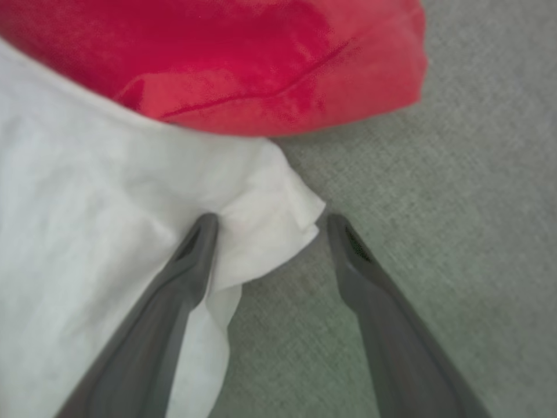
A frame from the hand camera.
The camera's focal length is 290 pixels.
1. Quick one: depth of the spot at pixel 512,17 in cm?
around 8.9 cm
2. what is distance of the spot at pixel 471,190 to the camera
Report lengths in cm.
around 9.5 cm
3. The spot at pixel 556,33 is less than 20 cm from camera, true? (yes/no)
yes
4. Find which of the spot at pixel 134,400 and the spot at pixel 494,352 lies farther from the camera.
the spot at pixel 494,352
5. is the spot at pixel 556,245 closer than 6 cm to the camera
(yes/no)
no
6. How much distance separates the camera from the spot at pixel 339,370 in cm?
around 10.0 cm
